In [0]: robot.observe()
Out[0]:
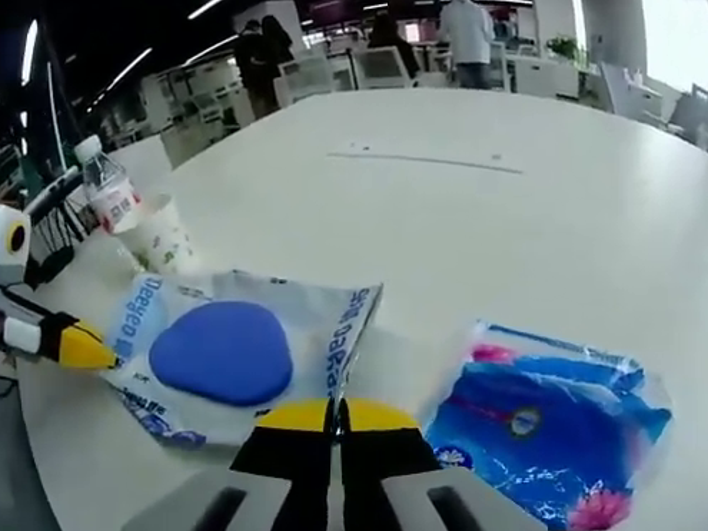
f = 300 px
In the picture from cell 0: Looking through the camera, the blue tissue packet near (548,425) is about 11.0 cm away.
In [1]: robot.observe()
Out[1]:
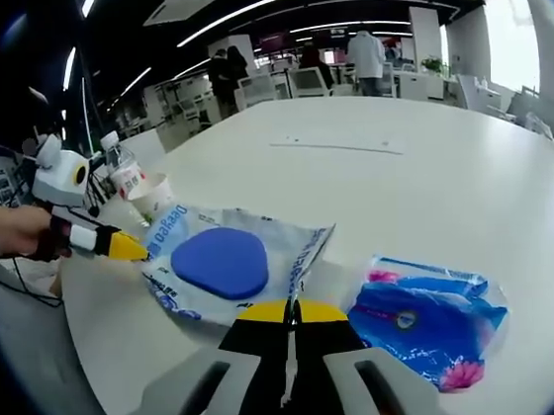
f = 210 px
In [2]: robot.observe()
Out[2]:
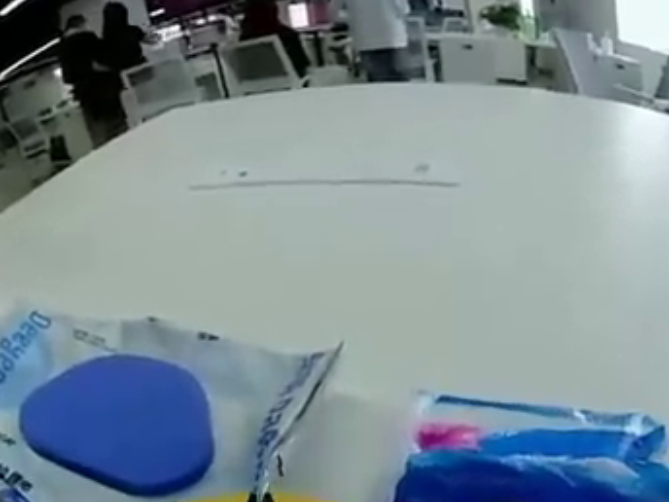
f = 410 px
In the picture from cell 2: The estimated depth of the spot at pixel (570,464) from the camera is 11.0 cm.
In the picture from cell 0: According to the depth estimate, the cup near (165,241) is 24.2 cm from the camera.
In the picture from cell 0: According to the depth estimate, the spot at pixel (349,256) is 25.9 cm from the camera.
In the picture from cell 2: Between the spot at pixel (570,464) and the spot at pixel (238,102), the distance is 99.4 cm.
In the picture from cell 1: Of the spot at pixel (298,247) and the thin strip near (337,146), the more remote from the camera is the thin strip near (337,146).
